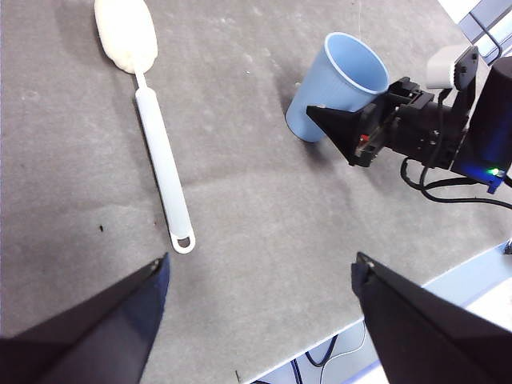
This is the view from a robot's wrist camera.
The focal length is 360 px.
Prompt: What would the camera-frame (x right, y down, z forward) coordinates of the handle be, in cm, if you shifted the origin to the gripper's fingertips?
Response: (-8.6, -4.6, 19.5)

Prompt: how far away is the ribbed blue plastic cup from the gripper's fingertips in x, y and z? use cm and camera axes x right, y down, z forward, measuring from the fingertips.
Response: (6.6, -13.9, 23.0)

